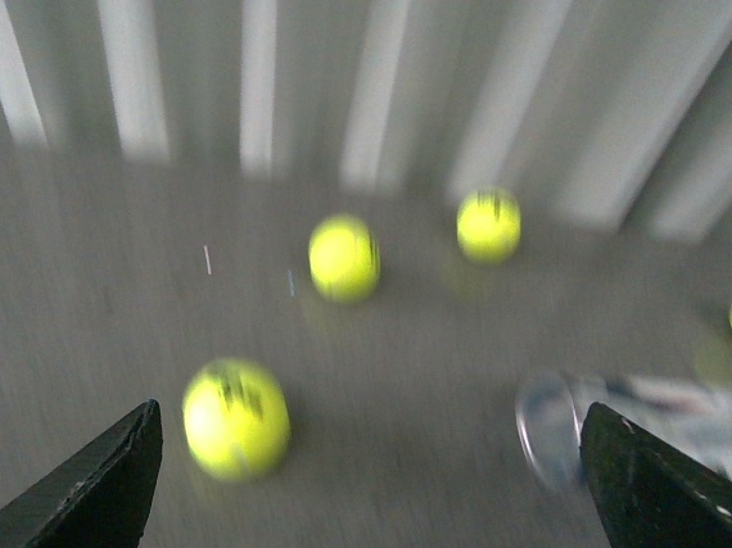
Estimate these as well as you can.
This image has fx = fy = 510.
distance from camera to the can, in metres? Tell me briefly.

The depth of the can is 0.368 m.

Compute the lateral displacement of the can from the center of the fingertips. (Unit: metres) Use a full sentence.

The lateral offset of the can from the gripper fingertips is 0.258 m to the right.

